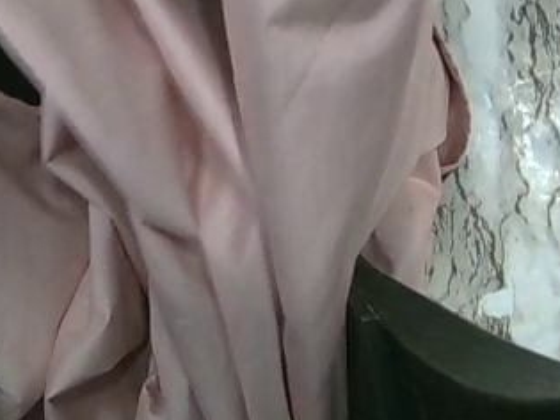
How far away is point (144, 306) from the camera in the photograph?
10.9 centimetres

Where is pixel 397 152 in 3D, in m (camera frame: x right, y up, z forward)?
(0.018, 0.009, 0.111)

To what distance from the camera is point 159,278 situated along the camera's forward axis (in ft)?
0.326

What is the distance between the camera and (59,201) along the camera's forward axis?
0.103 metres

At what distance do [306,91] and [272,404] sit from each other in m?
0.045

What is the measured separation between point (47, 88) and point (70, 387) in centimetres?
4.7

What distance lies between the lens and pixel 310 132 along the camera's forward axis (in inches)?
3.61

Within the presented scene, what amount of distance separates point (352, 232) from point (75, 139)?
0.042 meters

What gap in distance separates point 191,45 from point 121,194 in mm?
24

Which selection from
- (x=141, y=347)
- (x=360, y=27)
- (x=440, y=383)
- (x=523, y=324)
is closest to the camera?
(x=440, y=383)

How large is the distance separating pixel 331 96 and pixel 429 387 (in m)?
0.039

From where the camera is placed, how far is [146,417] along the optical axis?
0.111 meters

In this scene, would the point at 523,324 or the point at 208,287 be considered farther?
the point at 523,324

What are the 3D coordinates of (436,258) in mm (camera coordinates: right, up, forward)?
(32, -10, 153)

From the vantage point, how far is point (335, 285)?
0.333ft

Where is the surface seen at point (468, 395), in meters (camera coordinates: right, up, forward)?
(0.015, -0.015, 0.060)

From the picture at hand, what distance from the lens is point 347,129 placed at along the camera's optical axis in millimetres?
95

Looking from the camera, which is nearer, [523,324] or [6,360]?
[6,360]

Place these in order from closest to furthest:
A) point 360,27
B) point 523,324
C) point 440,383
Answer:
point 440,383
point 360,27
point 523,324

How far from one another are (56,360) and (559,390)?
0.071 meters

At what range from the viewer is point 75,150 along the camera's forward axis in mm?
97

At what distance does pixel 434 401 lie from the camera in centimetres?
6.7
